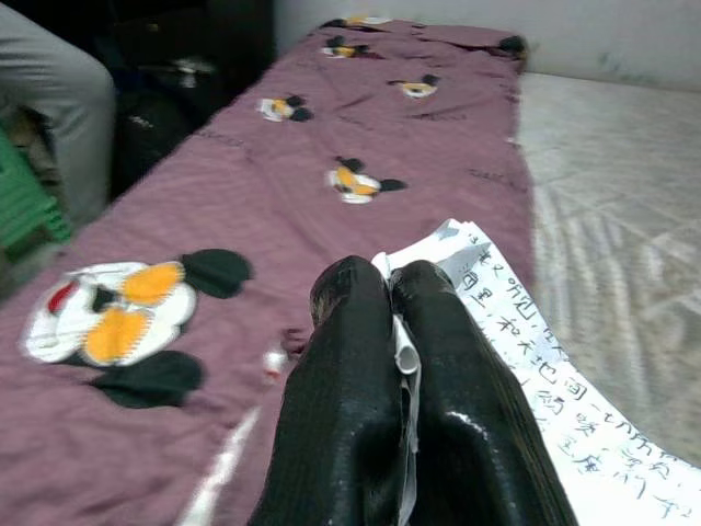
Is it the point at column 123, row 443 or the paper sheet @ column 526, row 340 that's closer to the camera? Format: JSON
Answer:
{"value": "paper sheet @ column 526, row 340"}
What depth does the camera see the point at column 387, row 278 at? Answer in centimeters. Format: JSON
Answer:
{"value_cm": 9.7}
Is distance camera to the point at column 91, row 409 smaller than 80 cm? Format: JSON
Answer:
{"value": true}
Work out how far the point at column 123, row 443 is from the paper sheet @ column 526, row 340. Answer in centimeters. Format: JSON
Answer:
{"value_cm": 35.7}
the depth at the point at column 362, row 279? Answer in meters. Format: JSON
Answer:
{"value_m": 0.083}
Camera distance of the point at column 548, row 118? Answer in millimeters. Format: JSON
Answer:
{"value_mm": 1013}
